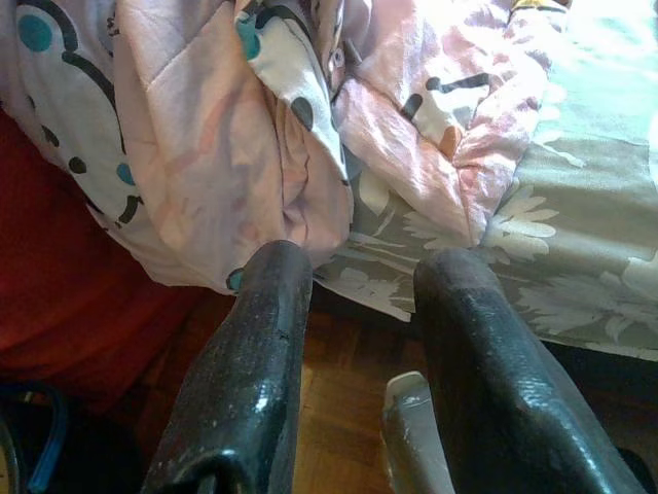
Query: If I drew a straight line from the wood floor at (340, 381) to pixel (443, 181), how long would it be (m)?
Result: 0.468 metres
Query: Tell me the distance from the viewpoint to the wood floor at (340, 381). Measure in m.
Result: 0.679 metres
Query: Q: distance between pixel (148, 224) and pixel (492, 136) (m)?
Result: 0.333 metres
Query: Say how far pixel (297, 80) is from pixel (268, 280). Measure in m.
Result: 0.239 metres
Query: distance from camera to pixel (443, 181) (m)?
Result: 0.300 metres
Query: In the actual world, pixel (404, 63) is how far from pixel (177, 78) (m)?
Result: 0.164 metres
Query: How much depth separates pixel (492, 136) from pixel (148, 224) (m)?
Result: 0.130 metres
